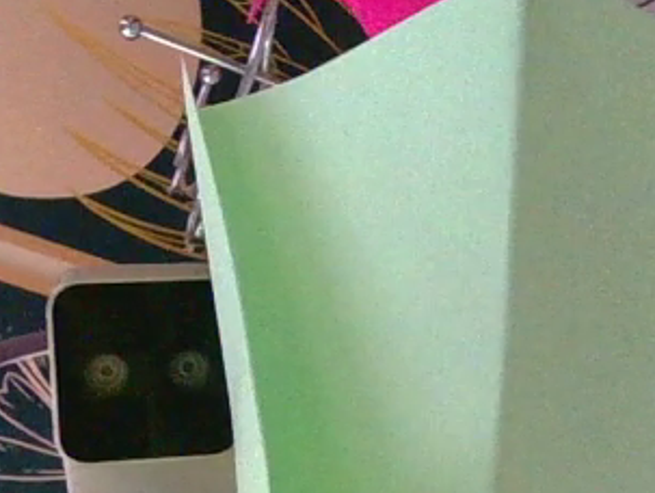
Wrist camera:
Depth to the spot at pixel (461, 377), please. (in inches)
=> 4.1 in.
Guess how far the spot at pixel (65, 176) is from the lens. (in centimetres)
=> 68.0 cm.
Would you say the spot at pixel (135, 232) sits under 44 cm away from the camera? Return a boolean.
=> False
